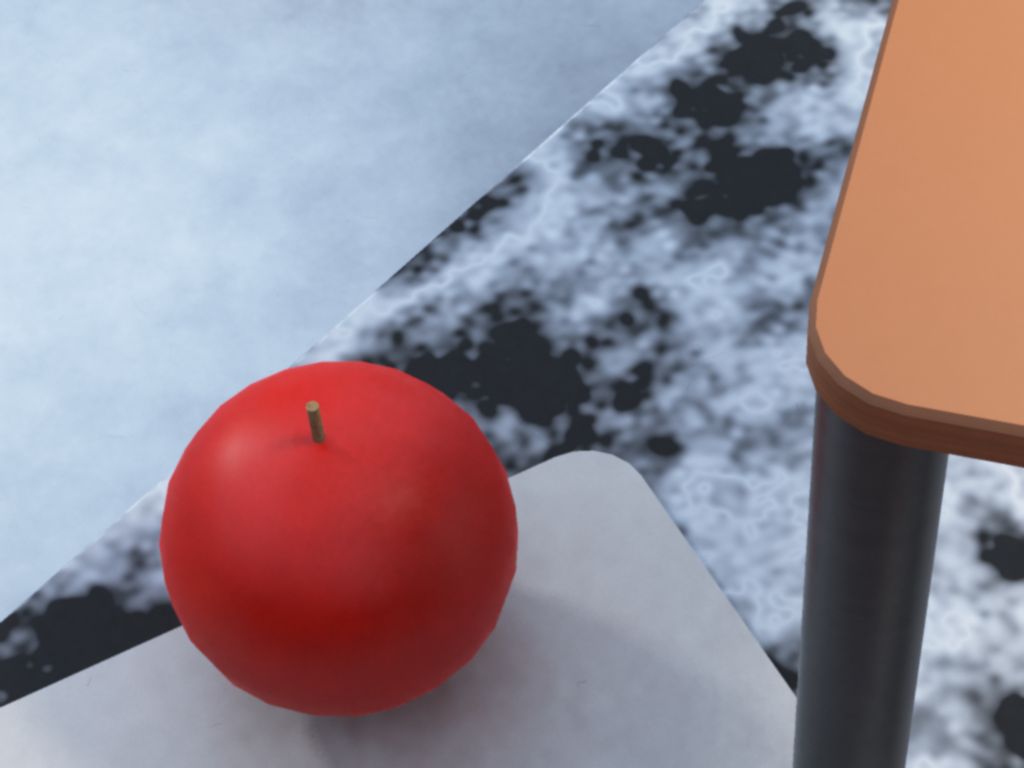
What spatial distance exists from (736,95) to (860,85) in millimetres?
32

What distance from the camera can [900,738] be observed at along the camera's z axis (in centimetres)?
37.6

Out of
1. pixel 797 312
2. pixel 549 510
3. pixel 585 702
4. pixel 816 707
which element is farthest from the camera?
pixel 797 312

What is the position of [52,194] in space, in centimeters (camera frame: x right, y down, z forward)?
(-34.2, -14.1, 172.6)

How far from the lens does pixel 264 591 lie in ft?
1.457

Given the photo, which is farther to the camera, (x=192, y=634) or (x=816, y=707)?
(x=192, y=634)

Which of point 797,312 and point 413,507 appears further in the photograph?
point 797,312

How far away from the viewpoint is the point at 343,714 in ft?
1.528

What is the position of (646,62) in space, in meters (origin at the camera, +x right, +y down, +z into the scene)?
(0.035, -0.085, 0.611)

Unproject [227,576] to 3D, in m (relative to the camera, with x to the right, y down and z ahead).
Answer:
(-0.055, 0.037, 0.447)

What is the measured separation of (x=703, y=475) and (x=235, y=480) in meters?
0.123

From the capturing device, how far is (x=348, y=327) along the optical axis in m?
0.560

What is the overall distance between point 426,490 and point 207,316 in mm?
1210

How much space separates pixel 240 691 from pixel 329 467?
7.3 centimetres

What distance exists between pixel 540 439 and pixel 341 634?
0.105 m

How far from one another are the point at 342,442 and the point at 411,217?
1.246 m

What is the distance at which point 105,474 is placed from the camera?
1558mm

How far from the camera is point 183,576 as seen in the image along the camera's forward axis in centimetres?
45.6

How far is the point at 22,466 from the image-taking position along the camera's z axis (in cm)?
156.7

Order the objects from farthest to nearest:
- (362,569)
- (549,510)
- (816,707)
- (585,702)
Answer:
(549,510)
(585,702)
(362,569)
(816,707)

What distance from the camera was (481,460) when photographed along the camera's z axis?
463 mm

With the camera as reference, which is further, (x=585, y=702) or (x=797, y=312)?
(x=797, y=312)

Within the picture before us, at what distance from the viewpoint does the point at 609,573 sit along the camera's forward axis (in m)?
0.508
